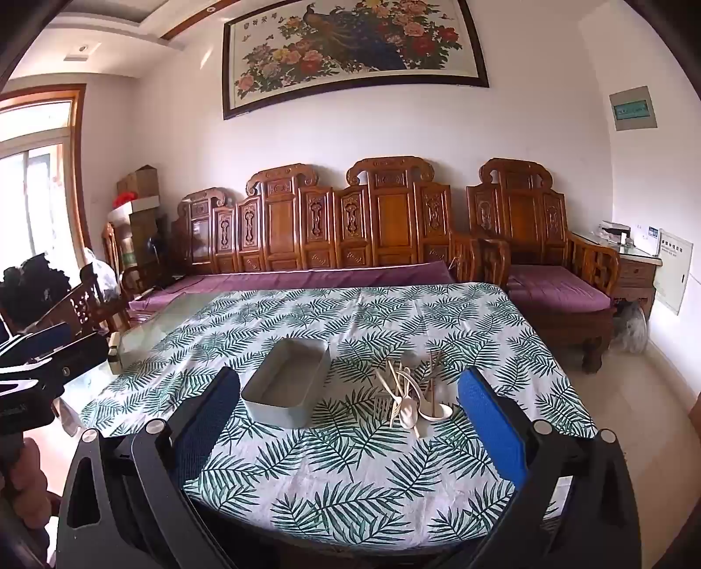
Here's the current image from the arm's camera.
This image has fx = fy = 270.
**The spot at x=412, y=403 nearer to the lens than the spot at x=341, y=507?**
No

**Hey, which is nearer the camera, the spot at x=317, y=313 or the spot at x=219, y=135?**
It looks like the spot at x=317, y=313 is nearer.

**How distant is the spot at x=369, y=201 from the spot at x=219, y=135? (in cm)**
Estimated: 125.2 cm.

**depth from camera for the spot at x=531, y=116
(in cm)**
Approximately 114.8 cm.

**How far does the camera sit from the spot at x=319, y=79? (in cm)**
Close to 131.9 cm.

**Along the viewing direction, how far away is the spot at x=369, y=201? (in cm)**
The spot at x=369, y=201 sits about 153.2 cm away.

